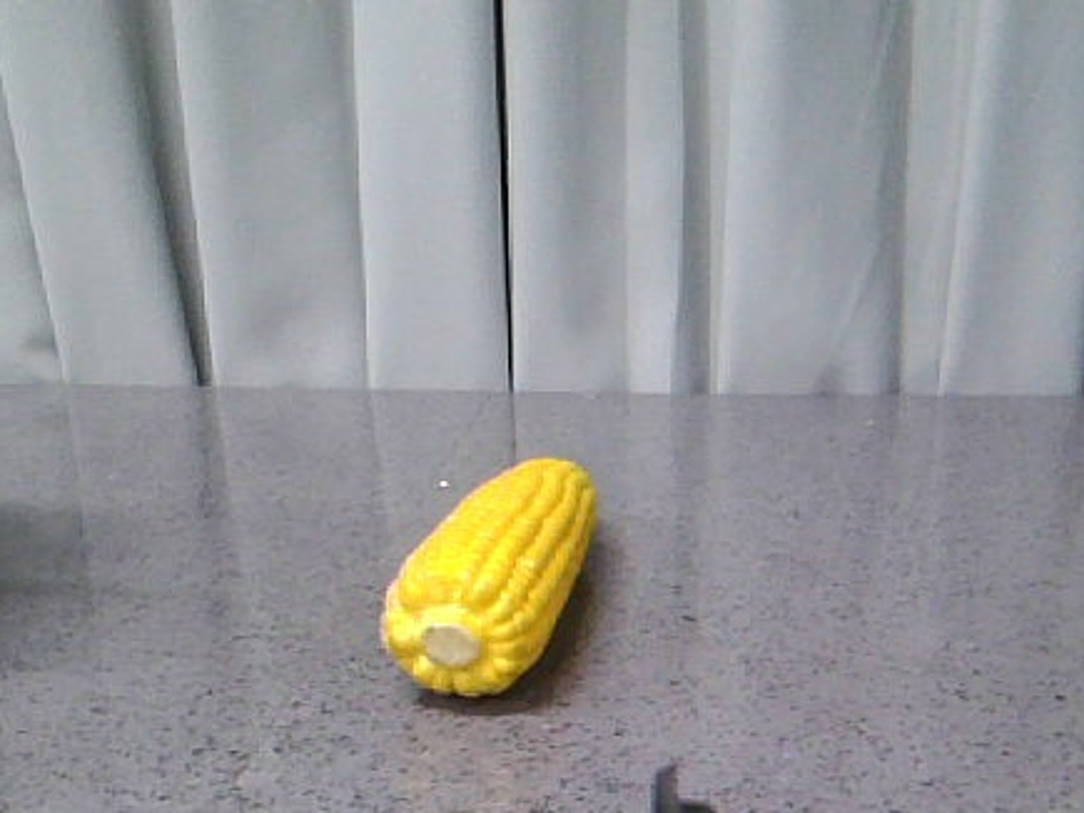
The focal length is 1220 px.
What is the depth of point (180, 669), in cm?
39.9
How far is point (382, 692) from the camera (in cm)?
38.3
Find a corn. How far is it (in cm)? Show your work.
Location: (477, 597)
Edge pixels: (428, 539), (561, 605)
Span in the image = √((561 − 428)² + (605 − 539)²) = 148 px
True span ≈ 4.7 cm
Depth = focal length × true span ÷ span in the image = 1220 × 4.7 ÷ 148 = 38.7 cm
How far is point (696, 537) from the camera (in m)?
0.520
